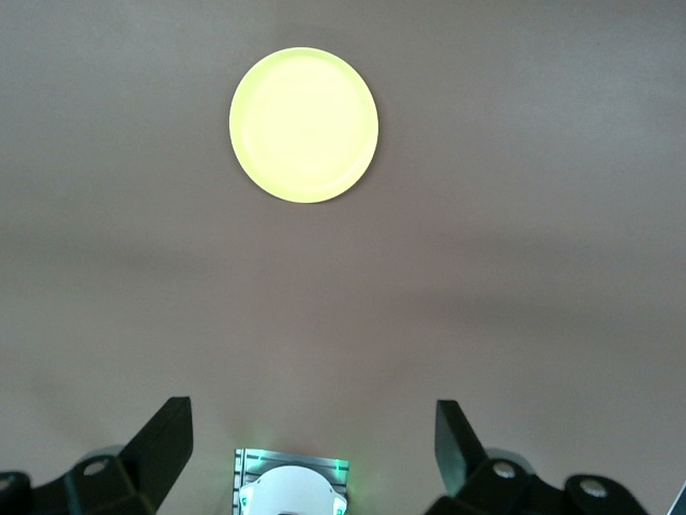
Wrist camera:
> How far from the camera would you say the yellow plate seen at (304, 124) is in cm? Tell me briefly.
That's 52.4 cm.
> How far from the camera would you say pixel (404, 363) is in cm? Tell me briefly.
That's 63.1 cm.
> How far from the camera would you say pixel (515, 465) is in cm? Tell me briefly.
That's 10.6 cm.
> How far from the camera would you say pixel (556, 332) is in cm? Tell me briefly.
That's 60.8 cm.
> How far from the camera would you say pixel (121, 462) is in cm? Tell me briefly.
That's 11.3 cm.
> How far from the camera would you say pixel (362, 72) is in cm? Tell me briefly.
That's 50.5 cm.
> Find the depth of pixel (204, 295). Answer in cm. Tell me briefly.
That's 60.4 cm.
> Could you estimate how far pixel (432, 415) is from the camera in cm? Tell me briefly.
About 66.1 cm.
